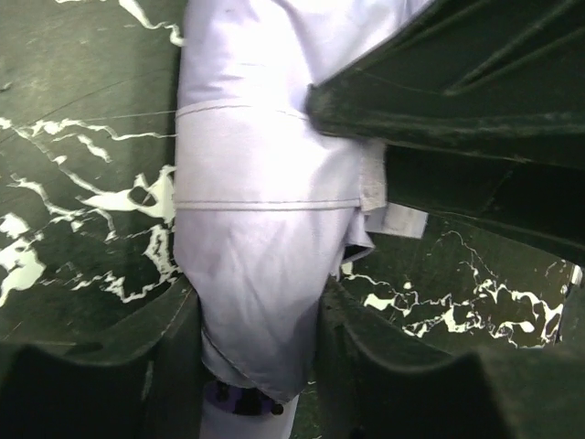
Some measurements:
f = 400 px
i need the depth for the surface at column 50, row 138 12.3 centimetres
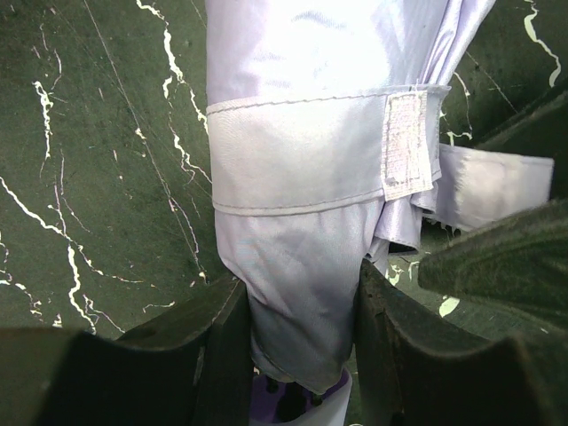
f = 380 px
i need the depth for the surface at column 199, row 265 15.7 centimetres
